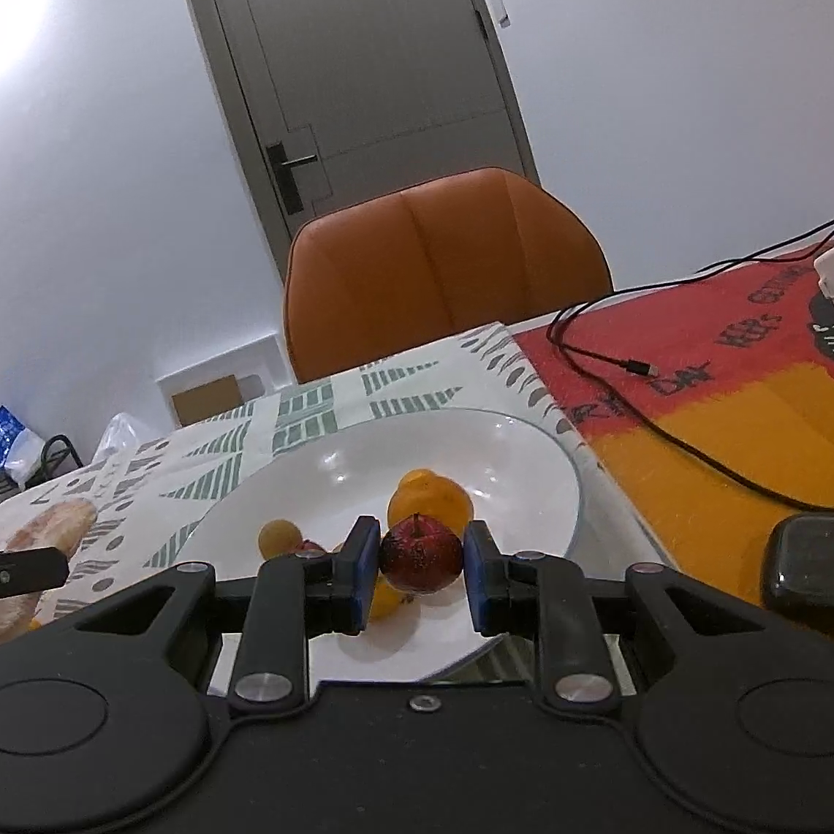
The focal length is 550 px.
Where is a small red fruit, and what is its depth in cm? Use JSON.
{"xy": [419, 549], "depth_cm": 12.2}
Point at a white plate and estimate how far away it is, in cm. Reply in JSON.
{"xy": [517, 473], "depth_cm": 26.6}
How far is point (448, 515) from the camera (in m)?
0.238
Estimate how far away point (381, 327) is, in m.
0.763
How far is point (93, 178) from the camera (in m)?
1.444
